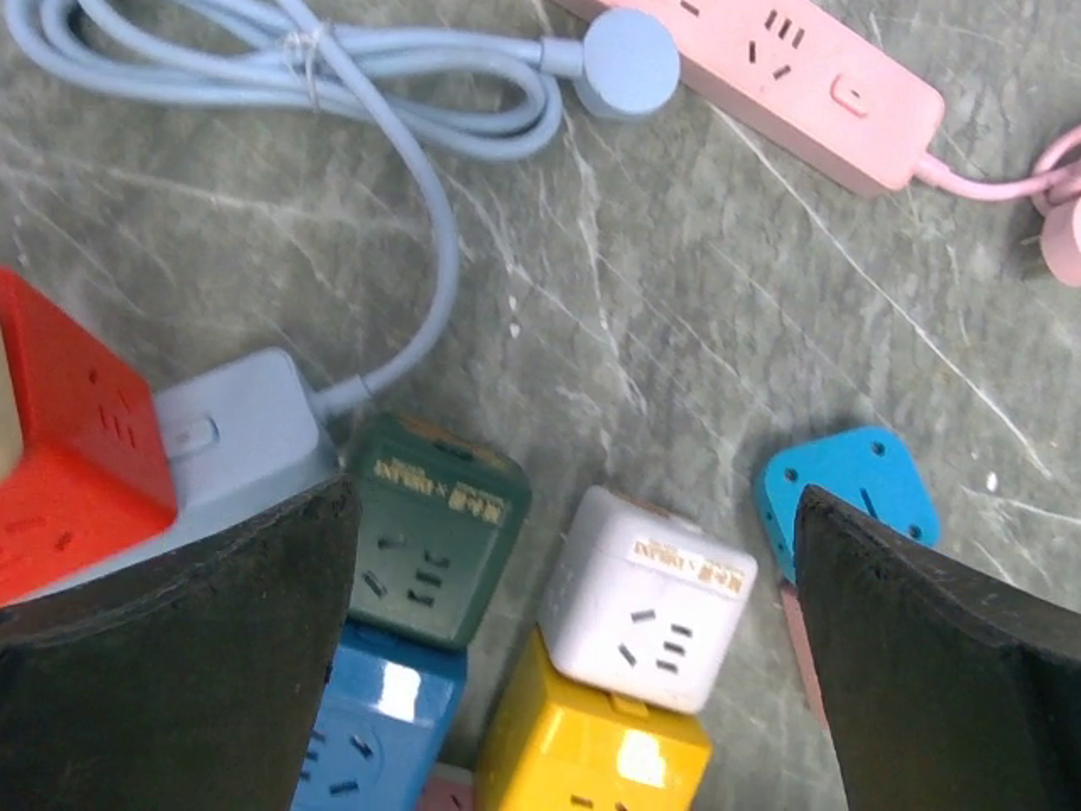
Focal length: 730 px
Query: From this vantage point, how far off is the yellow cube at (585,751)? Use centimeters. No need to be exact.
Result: about 22 cm
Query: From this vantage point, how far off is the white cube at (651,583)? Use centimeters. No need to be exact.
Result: about 24 cm
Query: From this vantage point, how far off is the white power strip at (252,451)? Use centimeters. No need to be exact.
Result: about 23 cm
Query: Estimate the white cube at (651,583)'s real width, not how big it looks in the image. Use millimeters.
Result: about 65 mm
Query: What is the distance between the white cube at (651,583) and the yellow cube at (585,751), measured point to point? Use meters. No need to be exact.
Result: about 0.05 m
